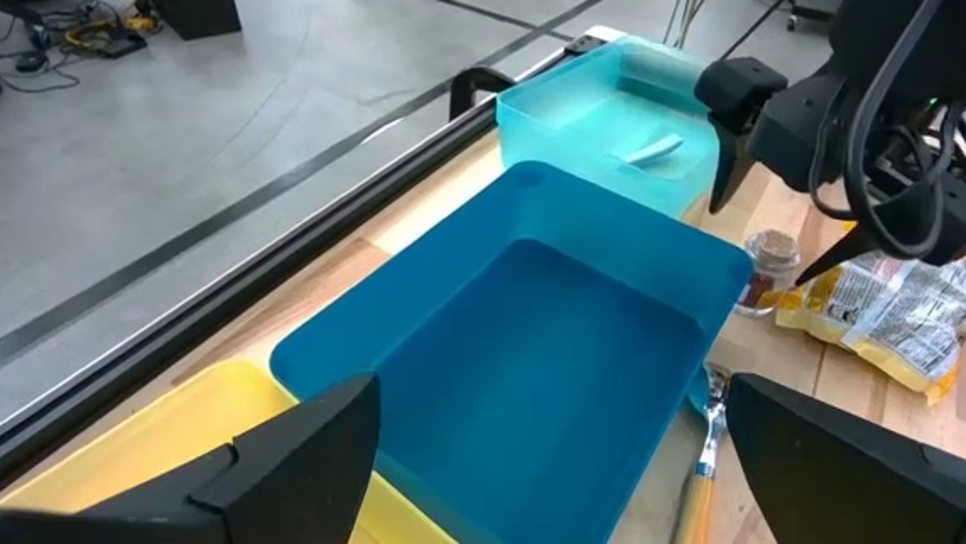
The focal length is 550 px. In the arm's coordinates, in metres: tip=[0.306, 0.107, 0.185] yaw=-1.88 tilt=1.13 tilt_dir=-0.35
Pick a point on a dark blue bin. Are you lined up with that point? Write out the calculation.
Dark blue bin: pixel (522, 370)
Spot straight below the gripper: below the picture
Offset right in the picture ≈ 0.013 m
Offset up in the picture ≈ 0.159 m
Picture right, in the arm's axes = (cos(yaw), sin(yaw)) = (cos(-1.88), sin(-1.88)) = (-0.304, -0.953)
Picture up, in the arm's axes = (-sin(yaw), cos(yaw)) = (0.953, -0.304)
Move = offset right * picture right + offset up * picture up = 0.013 * (-0.304, -0.953) + 0.159 * (0.953, -0.304) = (0.148, -0.061) m
New position = tip + move = (0.306, 0.107) + (0.148, -0.061) = (0.454, 0.046) m
Distance to move = sqrt(0.148^2 + (-0.061)^2) = 0.160 m
Lined up (within 0.02 m)? 0.160 >= 0.02, so no
